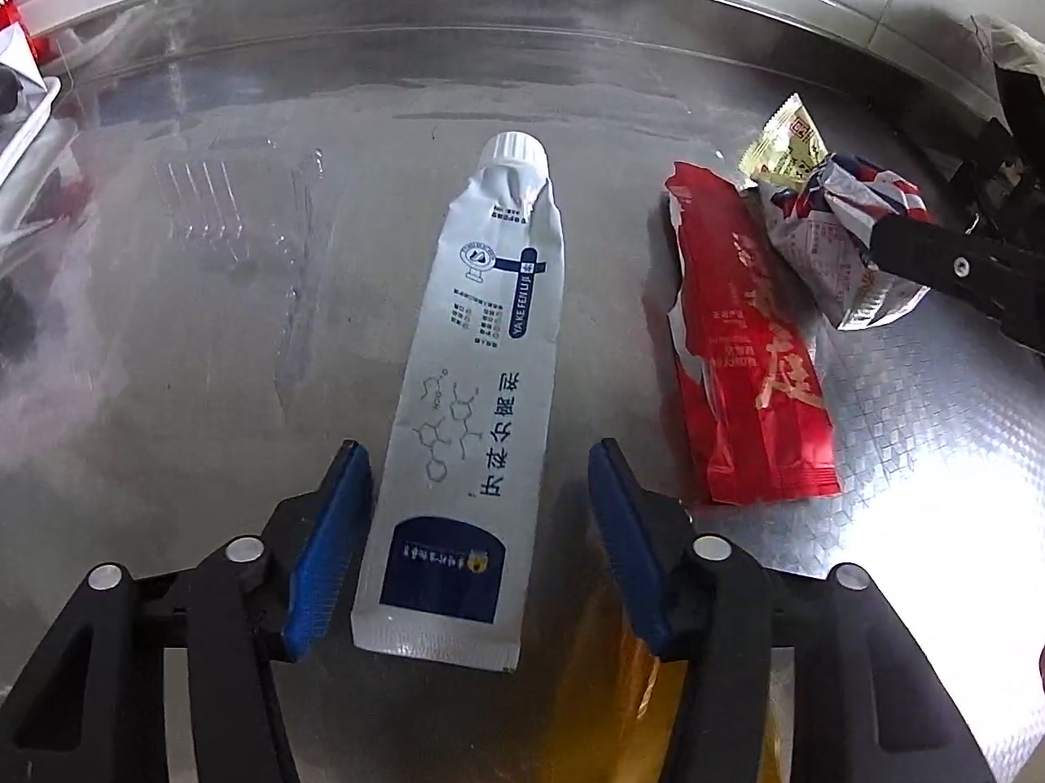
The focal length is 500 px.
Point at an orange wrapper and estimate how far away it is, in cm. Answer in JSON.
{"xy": [613, 736], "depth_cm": 9.0}
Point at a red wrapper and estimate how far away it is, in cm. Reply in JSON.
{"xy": [748, 352], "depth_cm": 14.1}
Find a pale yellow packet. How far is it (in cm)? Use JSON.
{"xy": [790, 145], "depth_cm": 21.4}
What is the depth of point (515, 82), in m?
0.245
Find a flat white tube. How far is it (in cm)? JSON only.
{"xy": [484, 378], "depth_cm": 13.2}
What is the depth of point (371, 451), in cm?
12.9
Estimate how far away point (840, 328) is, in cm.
15.7
